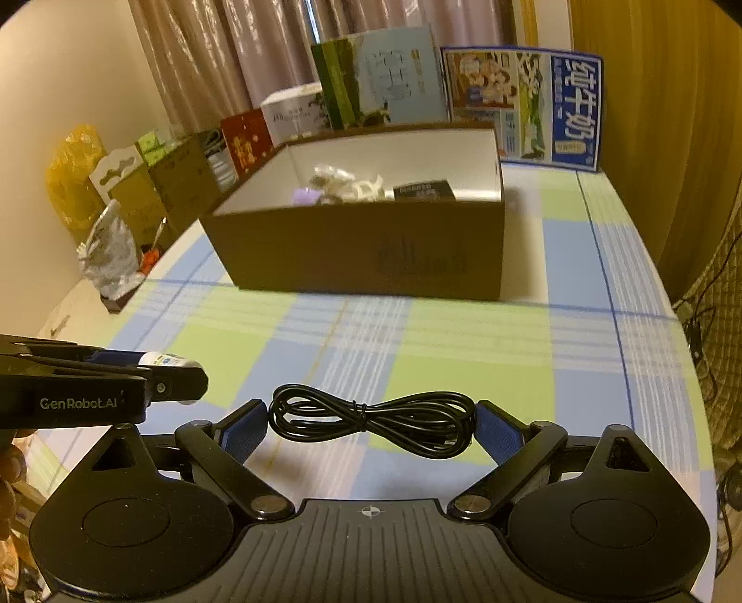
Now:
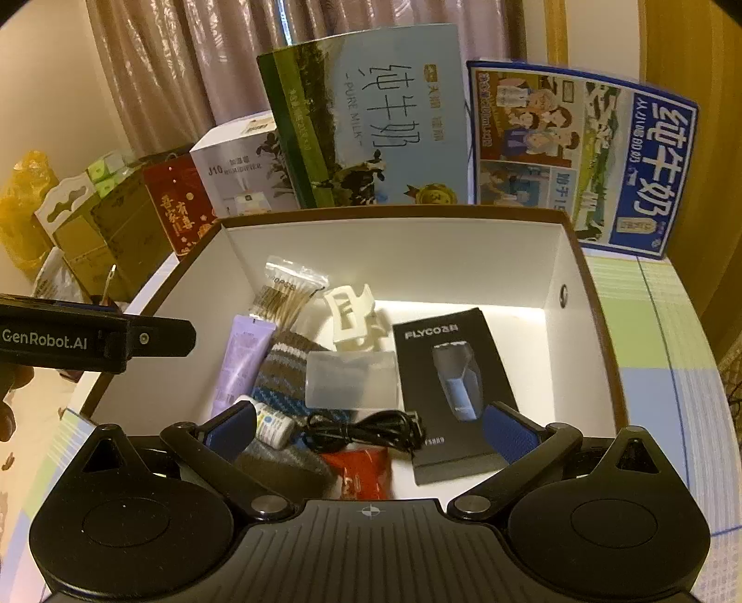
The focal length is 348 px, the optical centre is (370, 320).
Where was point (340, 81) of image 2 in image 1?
[362, 61]
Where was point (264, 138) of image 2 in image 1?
[314, 96]
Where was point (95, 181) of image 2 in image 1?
[144, 152]
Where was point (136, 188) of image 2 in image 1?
[184, 156]
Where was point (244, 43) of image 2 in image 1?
[277, 37]
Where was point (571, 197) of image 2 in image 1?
[517, 129]
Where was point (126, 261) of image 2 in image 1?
[175, 215]
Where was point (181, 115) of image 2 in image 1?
[220, 98]
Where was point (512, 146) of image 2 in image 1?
[473, 98]
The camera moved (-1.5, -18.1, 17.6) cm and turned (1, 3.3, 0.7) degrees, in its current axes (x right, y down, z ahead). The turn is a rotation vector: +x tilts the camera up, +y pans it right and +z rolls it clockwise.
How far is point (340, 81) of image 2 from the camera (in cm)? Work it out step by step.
Match in image 1: (362, 61)
Lens distortion: too large to triangulate
Estimated depth ~ 27.9 cm
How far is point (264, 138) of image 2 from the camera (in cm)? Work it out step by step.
Match in image 1: (314, 96)
Lens distortion: too large to triangulate
Estimated depth ~ 33.9 cm
